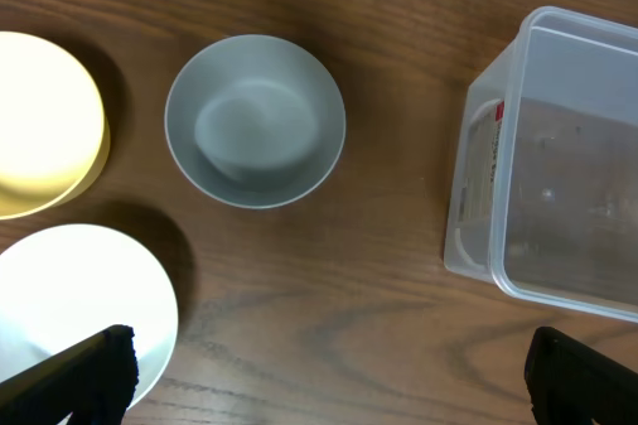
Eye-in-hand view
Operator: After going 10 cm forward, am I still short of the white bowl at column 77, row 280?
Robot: yes
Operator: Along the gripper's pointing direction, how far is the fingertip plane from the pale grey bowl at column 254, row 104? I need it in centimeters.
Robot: 25.0 cm
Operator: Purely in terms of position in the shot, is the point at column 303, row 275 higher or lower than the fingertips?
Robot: higher
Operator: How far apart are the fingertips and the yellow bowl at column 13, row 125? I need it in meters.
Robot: 0.312 m
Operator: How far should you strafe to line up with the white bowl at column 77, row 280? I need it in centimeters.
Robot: left 17.3 cm
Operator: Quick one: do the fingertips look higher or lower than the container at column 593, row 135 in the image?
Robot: lower
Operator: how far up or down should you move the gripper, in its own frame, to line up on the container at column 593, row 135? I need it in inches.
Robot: down 1.3 in
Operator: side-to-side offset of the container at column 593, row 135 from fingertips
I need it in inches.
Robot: right 9.4 in
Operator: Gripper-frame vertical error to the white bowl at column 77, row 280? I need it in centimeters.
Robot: down 10.2 cm
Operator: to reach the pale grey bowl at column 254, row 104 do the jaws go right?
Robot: no
